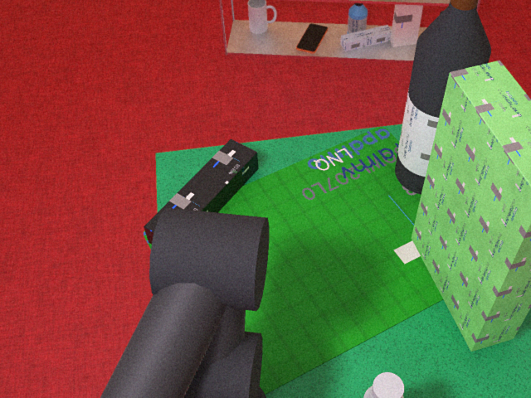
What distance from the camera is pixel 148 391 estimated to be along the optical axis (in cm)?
55.4

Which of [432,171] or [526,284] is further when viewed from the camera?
[432,171]

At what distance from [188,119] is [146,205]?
1.231ft

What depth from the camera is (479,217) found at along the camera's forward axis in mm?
695

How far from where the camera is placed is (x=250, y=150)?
971 millimetres

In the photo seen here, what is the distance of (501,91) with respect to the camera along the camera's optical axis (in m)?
0.657

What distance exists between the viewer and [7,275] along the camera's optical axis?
1888mm

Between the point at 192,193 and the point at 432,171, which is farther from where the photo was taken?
the point at 192,193

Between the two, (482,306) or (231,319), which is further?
(482,306)

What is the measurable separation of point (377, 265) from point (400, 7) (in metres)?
1.615

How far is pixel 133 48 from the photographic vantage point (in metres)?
2.490

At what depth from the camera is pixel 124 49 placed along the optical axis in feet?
8.164

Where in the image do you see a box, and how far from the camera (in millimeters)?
(479,204), 686 millimeters

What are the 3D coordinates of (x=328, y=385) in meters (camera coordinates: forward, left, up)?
(0.789, -0.075, -0.222)

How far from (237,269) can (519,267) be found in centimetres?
29.4

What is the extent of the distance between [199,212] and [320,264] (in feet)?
1.089

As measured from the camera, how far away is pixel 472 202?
0.702 metres

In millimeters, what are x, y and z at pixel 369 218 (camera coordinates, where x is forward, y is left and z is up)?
(936, -146, -27)
